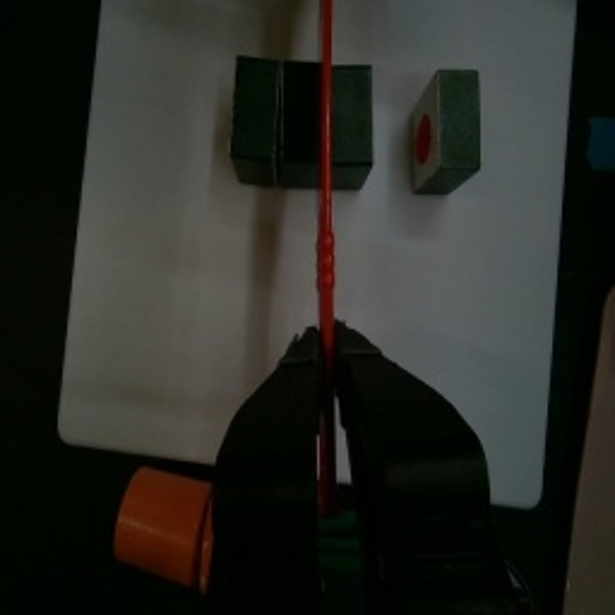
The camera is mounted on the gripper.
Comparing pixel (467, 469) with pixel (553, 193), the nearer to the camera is pixel (467, 469).
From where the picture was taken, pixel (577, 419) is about 20.9cm away.
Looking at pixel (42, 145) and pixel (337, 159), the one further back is pixel (42, 145).
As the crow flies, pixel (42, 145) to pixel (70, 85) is 2.8cm.
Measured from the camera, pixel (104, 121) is 19.8cm away.
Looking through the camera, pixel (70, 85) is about 19.9cm away.
